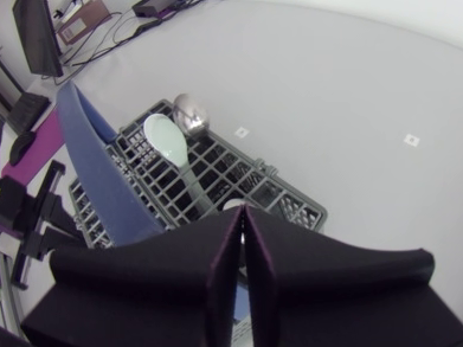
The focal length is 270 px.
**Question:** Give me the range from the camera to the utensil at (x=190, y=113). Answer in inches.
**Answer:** The camera is 8.3 in from the utensil at (x=190, y=113).

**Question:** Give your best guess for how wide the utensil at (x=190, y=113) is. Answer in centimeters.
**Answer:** My estimate is 2.4 cm.

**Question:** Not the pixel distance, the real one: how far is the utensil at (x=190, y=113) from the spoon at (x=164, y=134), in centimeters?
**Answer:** About 2.7 cm apart.

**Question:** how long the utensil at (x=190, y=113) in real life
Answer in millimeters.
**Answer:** Around 35 mm, longest side.

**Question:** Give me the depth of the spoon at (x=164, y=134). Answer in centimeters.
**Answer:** Close to 20.6 cm.

